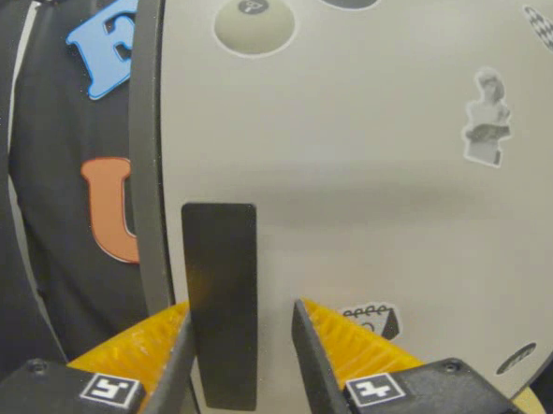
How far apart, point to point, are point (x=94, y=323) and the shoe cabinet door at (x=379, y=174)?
35.5 in.
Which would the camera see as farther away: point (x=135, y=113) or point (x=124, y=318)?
Point (x=124, y=318).
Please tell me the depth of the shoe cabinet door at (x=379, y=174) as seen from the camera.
5.6 in.
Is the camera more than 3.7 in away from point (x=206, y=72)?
Yes.
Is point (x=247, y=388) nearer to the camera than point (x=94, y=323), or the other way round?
Point (x=247, y=388).
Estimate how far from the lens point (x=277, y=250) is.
6.0 in.
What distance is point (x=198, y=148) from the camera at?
5.7 in.
